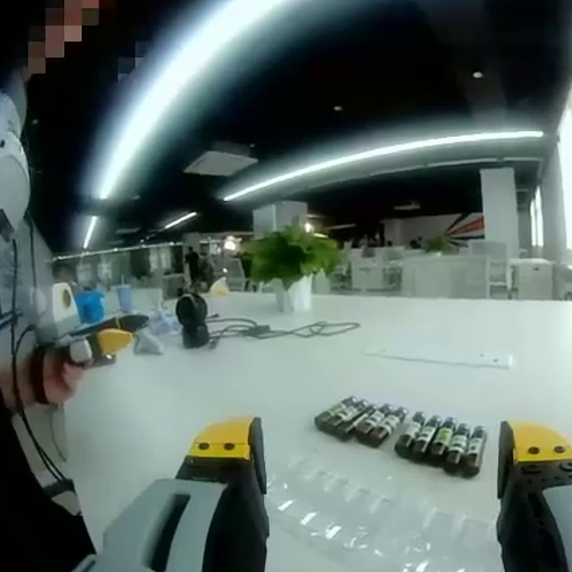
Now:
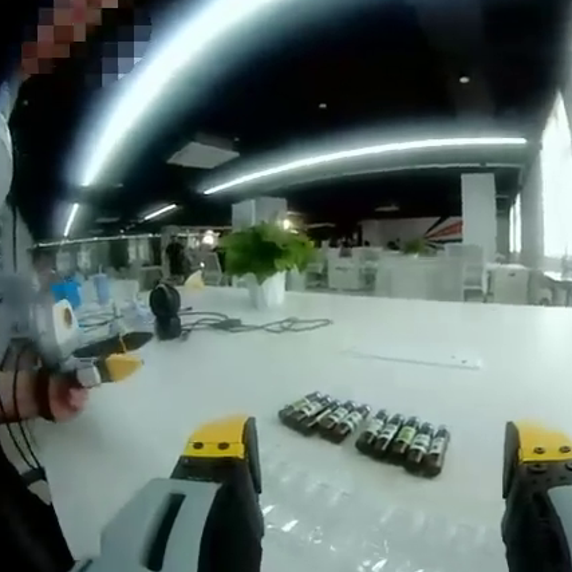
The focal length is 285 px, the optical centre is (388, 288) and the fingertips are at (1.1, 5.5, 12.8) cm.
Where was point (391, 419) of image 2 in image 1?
[428, 422]
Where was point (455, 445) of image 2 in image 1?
[492, 445]
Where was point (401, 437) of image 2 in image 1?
[439, 439]
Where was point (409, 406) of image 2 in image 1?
[443, 407]
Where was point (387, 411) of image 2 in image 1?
[424, 414]
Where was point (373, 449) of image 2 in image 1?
[411, 452]
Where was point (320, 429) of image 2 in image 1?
[358, 434]
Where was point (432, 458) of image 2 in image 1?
[470, 459]
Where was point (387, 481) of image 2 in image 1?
[427, 484]
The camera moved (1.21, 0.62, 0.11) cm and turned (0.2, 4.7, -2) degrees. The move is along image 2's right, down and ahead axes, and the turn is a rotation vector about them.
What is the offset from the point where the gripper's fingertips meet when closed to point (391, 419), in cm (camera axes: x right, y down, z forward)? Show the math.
Match in image 1: (428, 422)
Lens distortion: too large to triangulate
Estimated depth ≈ 30.0 cm
Right of the camera ≈ 0.3 cm
Down from the camera ≈ 15.0 cm
Offset = (right, down, depth) - fingertips = (0.3, 15.0, 30.0) - (1.1, 5.5, 12.8) = (-0.8, 9.5, 17.2) cm
Between the fingers? no
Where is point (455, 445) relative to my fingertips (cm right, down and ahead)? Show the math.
Match in image 1: (492, 445)
Lens distortion: too large to triangulate
Estimated depth ≈ 26.9 cm
Right of the camera ≈ 7.2 cm
Down from the camera ≈ 17.0 cm
Offset = (right, down, depth) - fingertips = (7.2, 17.0, 26.9) - (1.1, 5.5, 12.8) = (6.1, 11.5, 14.1) cm
Between the fingers? no
